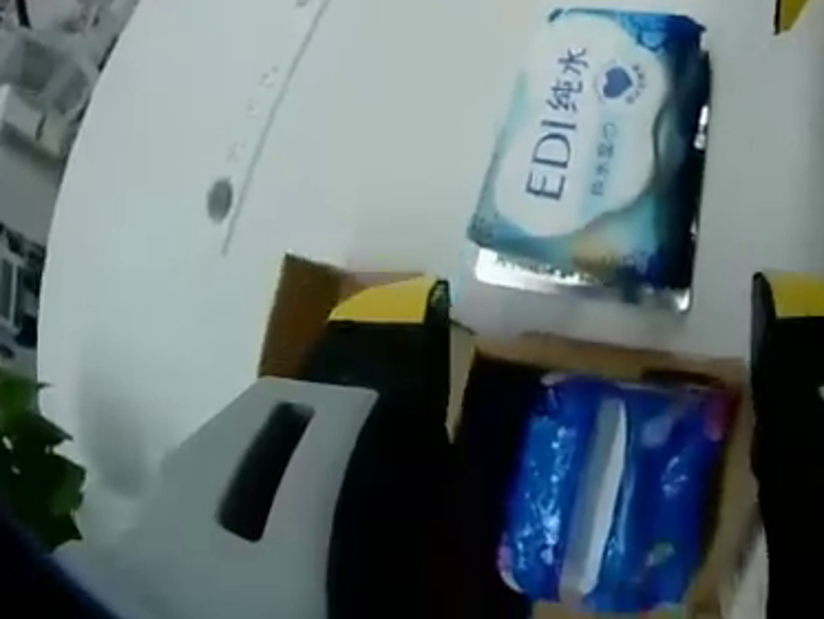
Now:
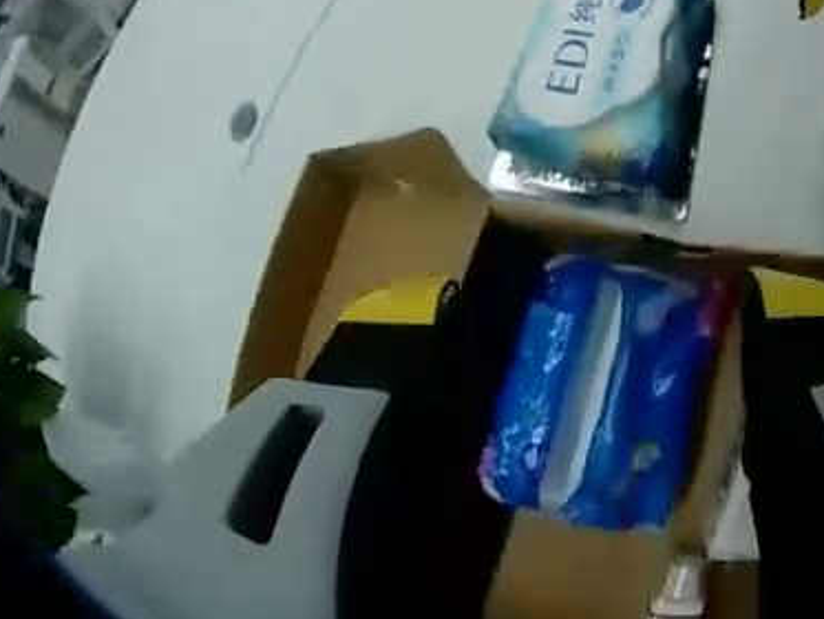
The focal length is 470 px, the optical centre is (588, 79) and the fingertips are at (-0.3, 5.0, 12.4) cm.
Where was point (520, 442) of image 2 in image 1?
[535, 543]
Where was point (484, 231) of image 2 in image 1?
[472, 370]
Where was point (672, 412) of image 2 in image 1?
[684, 512]
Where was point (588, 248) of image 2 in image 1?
[586, 368]
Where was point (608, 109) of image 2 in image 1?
[597, 216]
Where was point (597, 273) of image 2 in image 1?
[597, 391]
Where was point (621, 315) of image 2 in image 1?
[626, 434]
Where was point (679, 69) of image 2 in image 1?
[673, 150]
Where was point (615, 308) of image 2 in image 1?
[618, 427]
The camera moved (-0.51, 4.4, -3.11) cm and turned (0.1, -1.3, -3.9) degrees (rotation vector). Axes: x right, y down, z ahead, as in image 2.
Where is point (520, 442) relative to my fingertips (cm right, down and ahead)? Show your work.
In image 1: (535, 543)
Lens distortion: too large to triangulate
Depth ≈ 15.8 cm
Right of the camera ≈ -3.0 cm
Down from the camera ≈ 15.9 cm
From the fingertips = (right, down, depth) − fingertips = (-3.0, 15.9, 15.8) − (-0.3, 5.0, 12.4) = (-2.7, 10.9, 3.4) cm
Between the fingers? no
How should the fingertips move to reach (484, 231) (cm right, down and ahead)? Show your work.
In image 1: (472, 370)
Lens distortion: too large to triangulate
Depth ≈ 17.7 cm
Right of the camera ≈ -4.1 cm
Down from the camera ≈ 6.1 cm
From the fingertips = (right, down, depth) − fingertips = (-4.1, 6.1, 17.7) − (-0.3, 5.0, 12.4) = (-3.8, 1.1, 5.3) cm
Between the fingers? no
